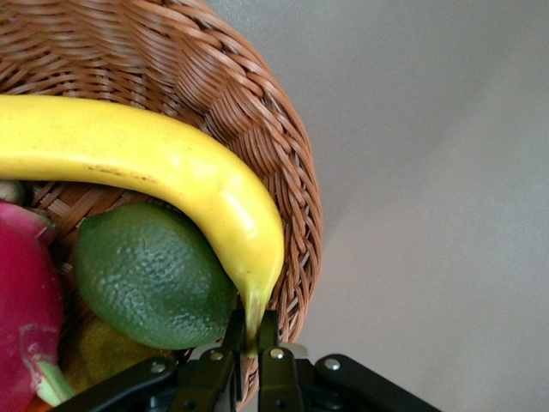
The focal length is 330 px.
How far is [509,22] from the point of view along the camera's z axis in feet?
0.743

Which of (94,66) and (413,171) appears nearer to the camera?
(94,66)

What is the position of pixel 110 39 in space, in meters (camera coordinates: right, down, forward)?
(-0.075, -0.076, 0.148)

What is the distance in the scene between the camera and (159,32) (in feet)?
0.438

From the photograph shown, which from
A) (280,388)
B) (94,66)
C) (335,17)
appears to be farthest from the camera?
(335,17)

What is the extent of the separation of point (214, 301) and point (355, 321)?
0.490 ft

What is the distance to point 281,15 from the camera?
199 millimetres

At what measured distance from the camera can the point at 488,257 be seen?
26.4 cm

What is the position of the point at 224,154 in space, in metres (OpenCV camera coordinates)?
(-0.022, -0.022, 0.138)

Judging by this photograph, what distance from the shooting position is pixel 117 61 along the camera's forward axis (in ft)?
0.530

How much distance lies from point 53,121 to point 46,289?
6.7 cm

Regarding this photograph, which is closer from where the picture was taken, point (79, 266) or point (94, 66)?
point (79, 266)

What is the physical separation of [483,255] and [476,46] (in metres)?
0.155

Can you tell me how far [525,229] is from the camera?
265mm

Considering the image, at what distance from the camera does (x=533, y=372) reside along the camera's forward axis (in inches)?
11.76

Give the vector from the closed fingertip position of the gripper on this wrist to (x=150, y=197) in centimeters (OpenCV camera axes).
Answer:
(-5.4, -6.5, 0.8)

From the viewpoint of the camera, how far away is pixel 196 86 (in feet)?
0.513

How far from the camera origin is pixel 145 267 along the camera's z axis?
13.1 centimetres

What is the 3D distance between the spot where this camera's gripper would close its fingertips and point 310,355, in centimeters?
10.5

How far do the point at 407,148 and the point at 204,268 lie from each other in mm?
166

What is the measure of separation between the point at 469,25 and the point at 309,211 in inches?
7.08

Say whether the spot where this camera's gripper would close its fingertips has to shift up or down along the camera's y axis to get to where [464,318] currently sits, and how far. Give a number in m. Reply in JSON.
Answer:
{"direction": "down", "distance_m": 0.032}

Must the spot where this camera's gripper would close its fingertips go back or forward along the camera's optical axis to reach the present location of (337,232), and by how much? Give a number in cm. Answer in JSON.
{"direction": "forward", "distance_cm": 7.1}

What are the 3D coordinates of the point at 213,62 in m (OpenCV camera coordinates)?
(-0.026, -0.059, 0.135)

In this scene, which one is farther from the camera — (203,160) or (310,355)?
(310,355)

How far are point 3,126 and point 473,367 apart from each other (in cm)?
36.1

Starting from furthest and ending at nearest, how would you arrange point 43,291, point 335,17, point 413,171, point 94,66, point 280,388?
1. point 413,171
2. point 335,17
3. point 94,66
4. point 43,291
5. point 280,388
